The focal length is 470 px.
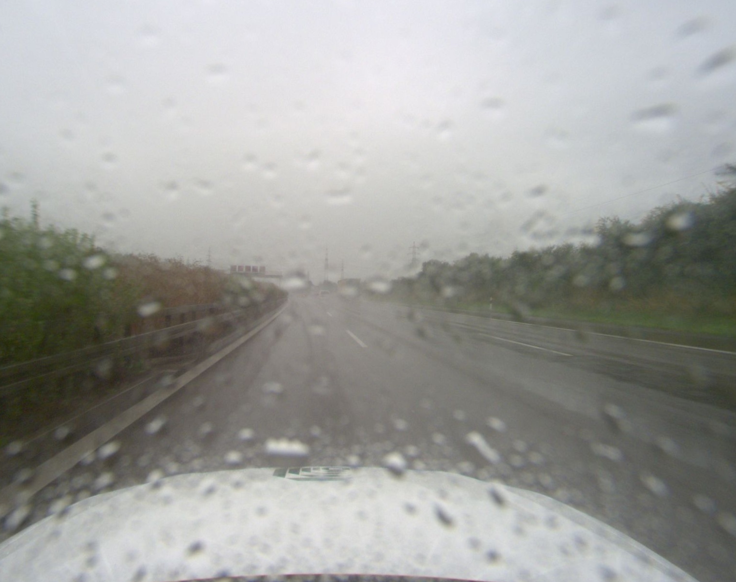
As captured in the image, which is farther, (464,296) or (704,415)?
(464,296)

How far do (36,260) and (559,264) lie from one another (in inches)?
1581

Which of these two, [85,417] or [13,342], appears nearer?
[13,342]

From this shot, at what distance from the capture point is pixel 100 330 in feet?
22.3

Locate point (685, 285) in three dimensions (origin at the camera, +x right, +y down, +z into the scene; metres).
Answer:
(15.14, -0.25, 25.30)

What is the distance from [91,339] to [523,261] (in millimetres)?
43782

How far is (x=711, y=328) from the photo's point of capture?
730 inches

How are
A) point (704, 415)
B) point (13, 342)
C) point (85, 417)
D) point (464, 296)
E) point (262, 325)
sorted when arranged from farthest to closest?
point (464, 296)
point (262, 325)
point (704, 415)
point (85, 417)
point (13, 342)

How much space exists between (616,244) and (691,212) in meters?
5.97

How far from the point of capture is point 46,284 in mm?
4890

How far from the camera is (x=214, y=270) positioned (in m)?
18.3

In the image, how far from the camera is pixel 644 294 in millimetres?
27805

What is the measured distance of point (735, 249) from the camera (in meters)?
24.6

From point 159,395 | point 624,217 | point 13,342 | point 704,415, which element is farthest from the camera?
point 624,217

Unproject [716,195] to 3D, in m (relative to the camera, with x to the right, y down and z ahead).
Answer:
(15.19, -4.20, 23.25)

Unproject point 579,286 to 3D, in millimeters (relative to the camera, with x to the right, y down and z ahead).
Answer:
(13941, -292, 34135)

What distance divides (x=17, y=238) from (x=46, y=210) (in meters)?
0.99

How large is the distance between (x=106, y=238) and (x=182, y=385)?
266cm

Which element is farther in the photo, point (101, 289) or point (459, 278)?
point (459, 278)

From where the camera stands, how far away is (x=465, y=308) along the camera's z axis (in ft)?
139

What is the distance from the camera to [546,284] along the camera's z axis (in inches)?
1496

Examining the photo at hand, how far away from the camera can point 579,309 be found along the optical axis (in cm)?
3082

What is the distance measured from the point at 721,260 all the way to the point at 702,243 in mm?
2055
